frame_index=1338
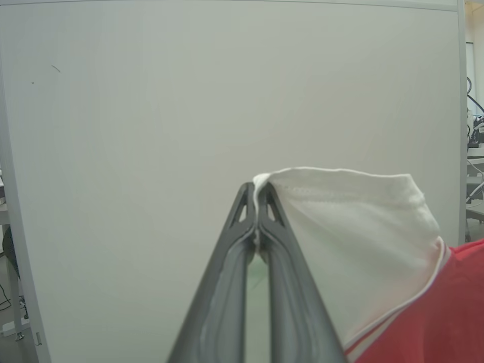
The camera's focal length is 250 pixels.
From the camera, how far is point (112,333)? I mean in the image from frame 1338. 24.2 in
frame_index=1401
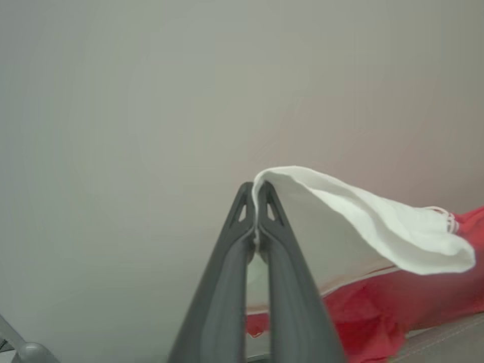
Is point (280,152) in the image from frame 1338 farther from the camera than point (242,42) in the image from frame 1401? yes
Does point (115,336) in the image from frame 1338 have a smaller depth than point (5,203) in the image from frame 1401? no
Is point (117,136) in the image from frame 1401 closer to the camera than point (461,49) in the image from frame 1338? yes
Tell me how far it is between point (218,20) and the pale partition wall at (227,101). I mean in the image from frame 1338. 6.7 in
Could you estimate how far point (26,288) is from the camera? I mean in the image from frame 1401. 16.3 in
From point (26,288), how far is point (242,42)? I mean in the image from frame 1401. 20.5 in
